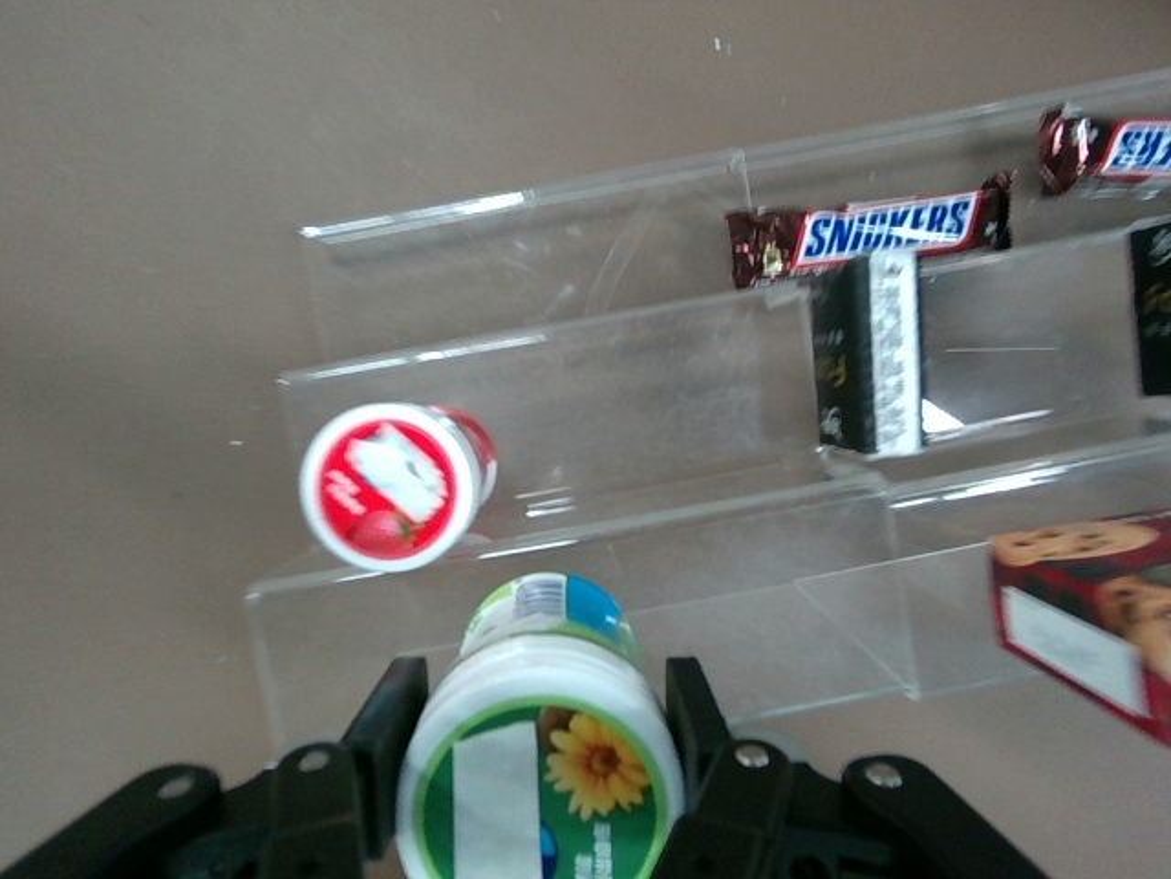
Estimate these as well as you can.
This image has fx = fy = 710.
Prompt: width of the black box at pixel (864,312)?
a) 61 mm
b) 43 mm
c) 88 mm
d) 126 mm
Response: b

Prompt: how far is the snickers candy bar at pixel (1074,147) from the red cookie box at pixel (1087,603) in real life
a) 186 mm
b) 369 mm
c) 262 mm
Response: c

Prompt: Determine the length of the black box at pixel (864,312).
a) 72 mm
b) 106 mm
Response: a

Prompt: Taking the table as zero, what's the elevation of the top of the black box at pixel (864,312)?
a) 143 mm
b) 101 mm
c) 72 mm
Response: a

